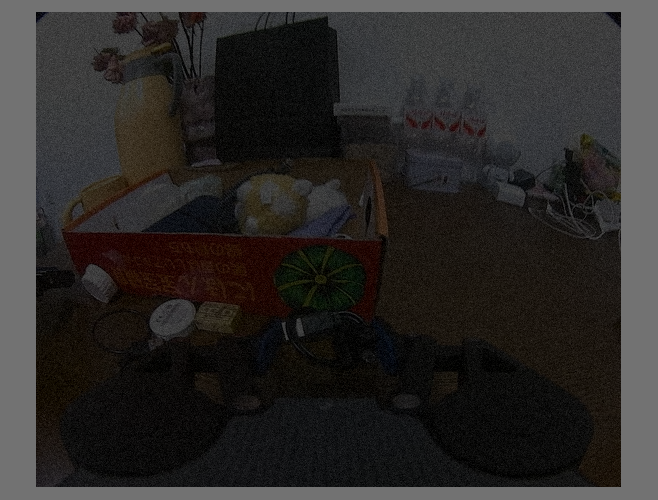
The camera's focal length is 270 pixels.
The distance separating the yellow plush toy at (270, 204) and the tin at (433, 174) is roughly 35 centimeters.
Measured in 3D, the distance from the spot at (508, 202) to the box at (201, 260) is 51 centimeters.
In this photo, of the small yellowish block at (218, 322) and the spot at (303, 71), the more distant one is the spot at (303, 71).
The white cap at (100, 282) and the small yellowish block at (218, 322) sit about 13 centimeters from each other.
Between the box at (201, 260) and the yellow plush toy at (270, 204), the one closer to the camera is the box.
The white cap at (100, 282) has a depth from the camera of 18 centimeters.
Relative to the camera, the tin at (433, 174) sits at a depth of 45 centimeters.
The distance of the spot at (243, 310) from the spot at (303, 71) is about 44 centimeters.
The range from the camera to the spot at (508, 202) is 43 centimeters.
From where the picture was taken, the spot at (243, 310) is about 20 centimeters away.
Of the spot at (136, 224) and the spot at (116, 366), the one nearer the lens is the spot at (116, 366).
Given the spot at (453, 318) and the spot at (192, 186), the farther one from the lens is the spot at (192, 186).
